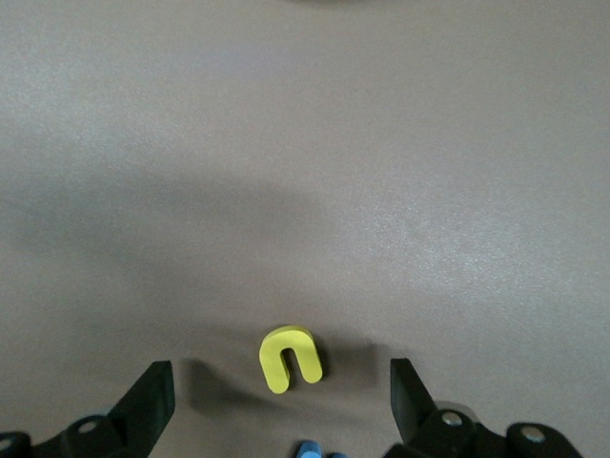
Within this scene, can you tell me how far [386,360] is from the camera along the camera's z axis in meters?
0.159

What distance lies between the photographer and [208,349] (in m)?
0.158

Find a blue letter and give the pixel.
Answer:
(307,448)

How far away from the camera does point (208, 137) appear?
15.6cm

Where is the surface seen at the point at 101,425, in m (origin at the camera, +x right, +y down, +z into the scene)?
(-0.058, 0.055, 0.104)

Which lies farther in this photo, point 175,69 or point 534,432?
point 175,69

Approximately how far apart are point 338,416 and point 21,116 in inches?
7.32

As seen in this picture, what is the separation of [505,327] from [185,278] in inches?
5.52

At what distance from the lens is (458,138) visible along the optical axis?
15.8 centimetres

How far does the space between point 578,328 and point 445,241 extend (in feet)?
0.232

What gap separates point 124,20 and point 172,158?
62mm

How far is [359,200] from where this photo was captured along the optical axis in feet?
0.518

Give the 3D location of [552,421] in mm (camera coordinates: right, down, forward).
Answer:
(108, 84, 161)

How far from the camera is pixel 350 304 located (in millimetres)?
158

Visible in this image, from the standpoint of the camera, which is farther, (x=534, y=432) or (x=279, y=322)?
(x=279, y=322)

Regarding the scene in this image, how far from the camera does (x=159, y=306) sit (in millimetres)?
157

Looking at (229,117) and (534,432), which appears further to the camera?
(229,117)

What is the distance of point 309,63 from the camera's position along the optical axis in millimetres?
156
